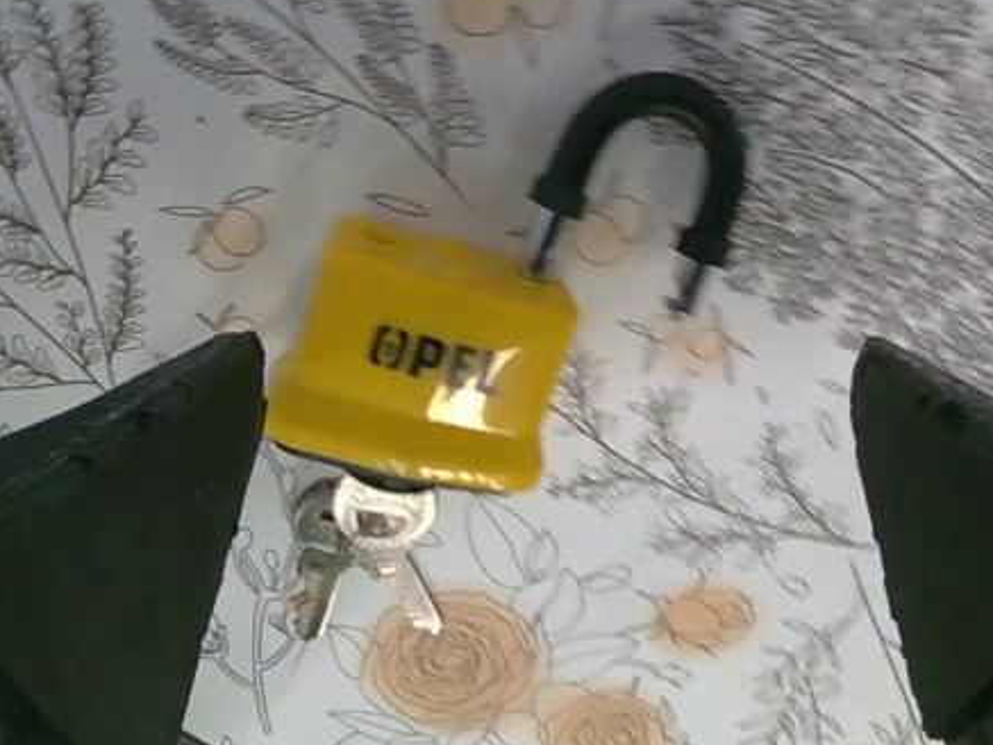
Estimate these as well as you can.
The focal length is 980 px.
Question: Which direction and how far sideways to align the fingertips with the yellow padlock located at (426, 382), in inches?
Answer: Compared with the fingertips, the yellow padlock located at (426, 382) sits off to the side by 0.8 in to the left.

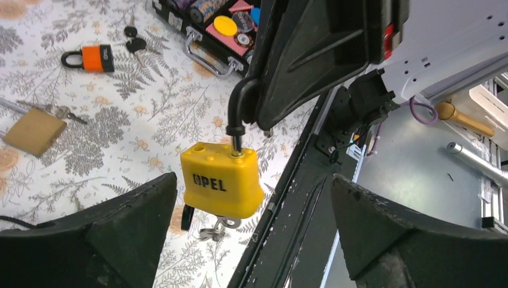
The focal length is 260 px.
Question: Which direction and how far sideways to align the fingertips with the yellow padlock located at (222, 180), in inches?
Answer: Compared with the fingertips, the yellow padlock located at (222, 180) sits off to the side by 0.6 in to the left.

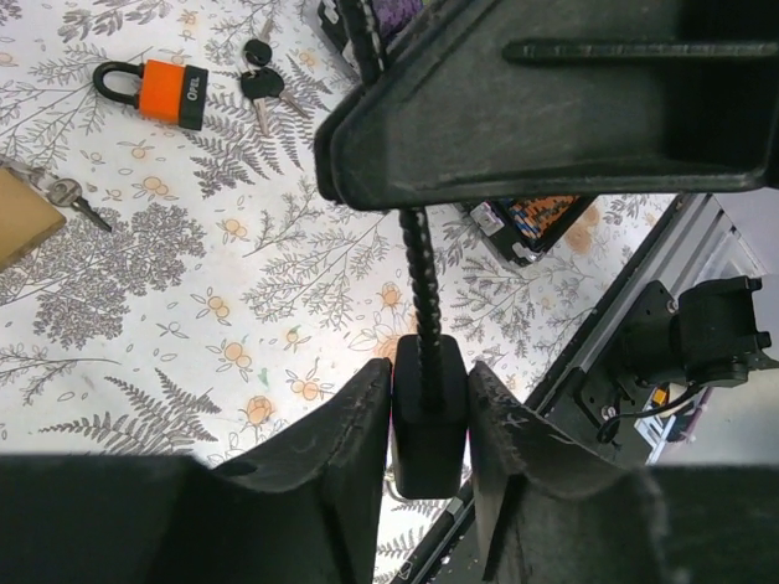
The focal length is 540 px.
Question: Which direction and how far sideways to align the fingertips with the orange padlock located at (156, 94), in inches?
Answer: Compared with the fingertips, the orange padlock located at (156, 94) sits off to the side by 7.6 in to the left.

